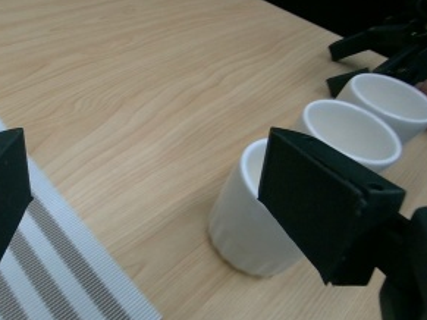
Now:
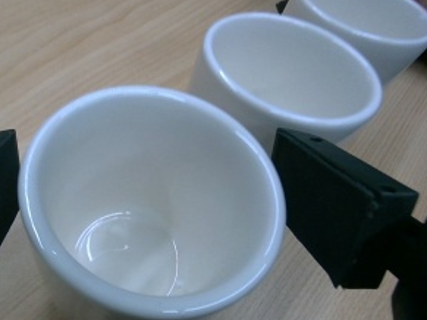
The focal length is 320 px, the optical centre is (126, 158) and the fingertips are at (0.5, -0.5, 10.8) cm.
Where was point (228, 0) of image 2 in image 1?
[290, 72]
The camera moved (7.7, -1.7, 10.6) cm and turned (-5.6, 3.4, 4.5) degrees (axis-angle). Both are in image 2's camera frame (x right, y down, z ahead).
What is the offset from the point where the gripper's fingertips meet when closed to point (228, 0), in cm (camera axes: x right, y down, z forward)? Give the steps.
In image 1: (290, 72)
Lens distortion: small
Without the rotation = (290, 72) rotated by (5.6, -3.4, -4.5) degrees = (263, 28)
Shift in x = 263 − 228 = 35 px
Pixels from centre = 263 − 126 = 137 px
Depth = (focal length × move right − pixels from centre × move ahead) / shift = (320 × 7.7 − 137 × 10.6) / 35 = (2464 − 1452.2) / 35 = 1011.8 / 35 = 28.9 cm
Right of the camera ≈ 9.3 cm
Down from the camera ≈ -14.4 cm
From the fingertips = (right, down, depth) − fingertips = (9.3, -14.4, 28.9) − (0.5, -0.5, 10.8) = (8.8, -13.9, 18.1) cm
If I closed now, would that point be between the fingertips? no
